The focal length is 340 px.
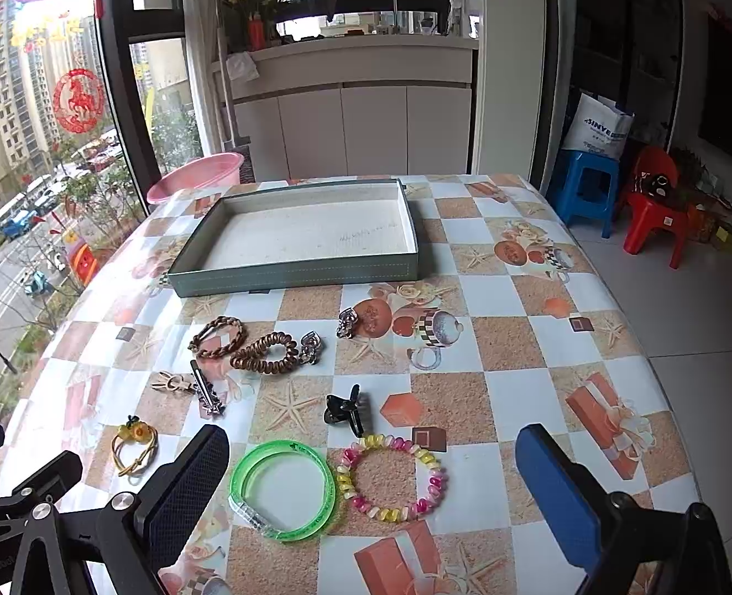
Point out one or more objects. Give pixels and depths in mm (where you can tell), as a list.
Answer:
- green bangle (283,490)
- braided bracelet (216,337)
- tray (297,274): 358 mm
- brown spiral hair tie (264,352)
- pastel coil bracelet (393,478)

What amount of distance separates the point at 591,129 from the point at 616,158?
23.8 centimetres

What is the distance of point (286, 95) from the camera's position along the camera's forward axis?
49.94 inches

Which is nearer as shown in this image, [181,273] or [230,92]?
[181,273]

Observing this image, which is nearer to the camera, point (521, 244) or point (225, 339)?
point (225, 339)

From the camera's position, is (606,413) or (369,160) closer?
(606,413)

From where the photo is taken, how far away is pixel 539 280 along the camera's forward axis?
0.359 meters

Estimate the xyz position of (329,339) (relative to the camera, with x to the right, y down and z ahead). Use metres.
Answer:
(-0.033, 0.039, 0.311)

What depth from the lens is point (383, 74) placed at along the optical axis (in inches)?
45.93

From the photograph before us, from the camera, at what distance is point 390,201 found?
1.689 ft

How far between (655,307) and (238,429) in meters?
1.624

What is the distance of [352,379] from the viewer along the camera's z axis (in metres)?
0.276

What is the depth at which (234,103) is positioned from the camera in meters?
1.303

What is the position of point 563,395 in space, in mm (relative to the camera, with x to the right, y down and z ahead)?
(168, 79, 246)

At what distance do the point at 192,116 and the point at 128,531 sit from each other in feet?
5.969

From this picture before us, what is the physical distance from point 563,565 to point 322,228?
0.456m

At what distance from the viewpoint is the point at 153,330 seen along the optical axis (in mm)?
334

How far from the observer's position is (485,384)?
0.866ft
